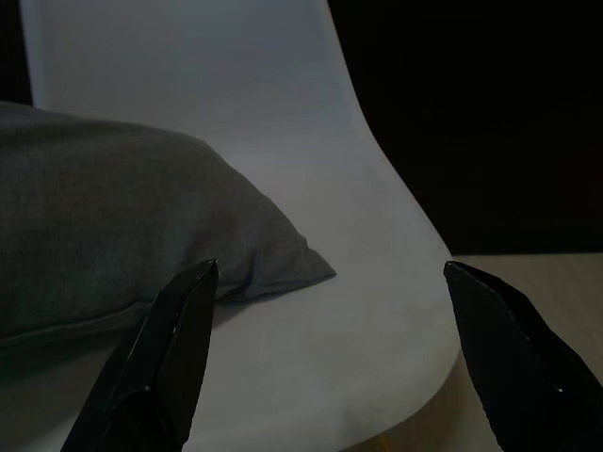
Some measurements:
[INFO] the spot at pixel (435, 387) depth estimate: 241 mm.
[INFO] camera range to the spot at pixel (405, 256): 316 mm.
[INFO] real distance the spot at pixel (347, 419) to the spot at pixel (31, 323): 187 mm.
